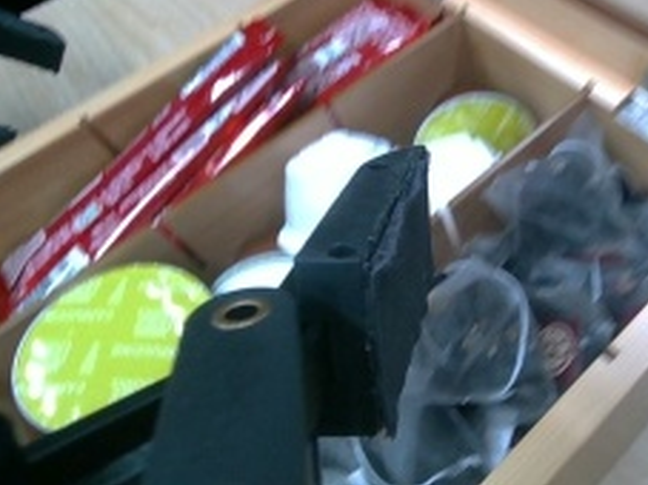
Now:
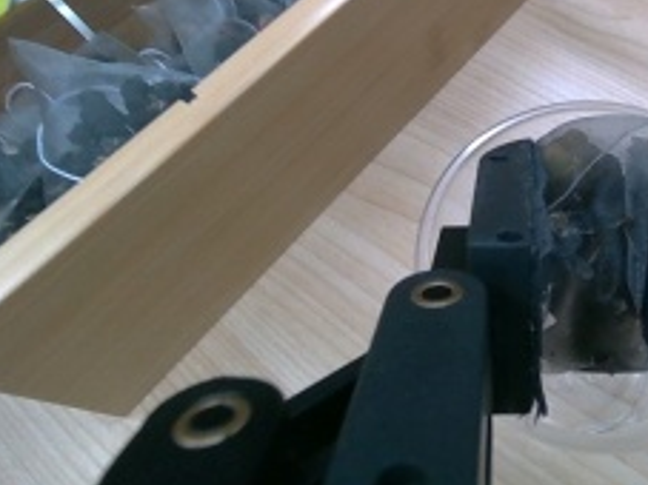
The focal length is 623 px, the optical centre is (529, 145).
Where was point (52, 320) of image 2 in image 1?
out of view
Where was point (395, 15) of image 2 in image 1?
[620, 412]
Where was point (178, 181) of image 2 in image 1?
out of view
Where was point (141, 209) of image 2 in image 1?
out of view
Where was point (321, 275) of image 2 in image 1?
out of view
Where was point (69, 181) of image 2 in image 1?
out of view
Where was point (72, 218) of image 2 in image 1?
out of view
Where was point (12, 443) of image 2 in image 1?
out of view
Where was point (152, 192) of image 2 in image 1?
out of view
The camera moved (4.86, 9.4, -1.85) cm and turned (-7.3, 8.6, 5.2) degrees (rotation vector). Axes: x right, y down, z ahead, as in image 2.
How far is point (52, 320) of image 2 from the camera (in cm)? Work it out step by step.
Match in image 1: out of view, so can't triangulate
Depth by eye ≈ 15.2 cm
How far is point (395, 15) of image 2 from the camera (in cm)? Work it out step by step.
Match in image 1: (620, 412)
Lens distortion: small
With the camera's turn undone = (620, 412) rotated by (7.3, -8.6, -5.2) degrees = (543, 315)
Parallax in y = 315 − 15 = 300 px
Pixels from centre = 315 − 145 = 170 px
Depth = (focal length × move down − pixels from centre × move ahead) ÷ parallax = (623 × 9.4 − 170 × (-1.85)) ÷ 300 = (5856.2 − (-314.5)) ÷ 300 = 6170.7 ÷ 300 = 20.6 cm
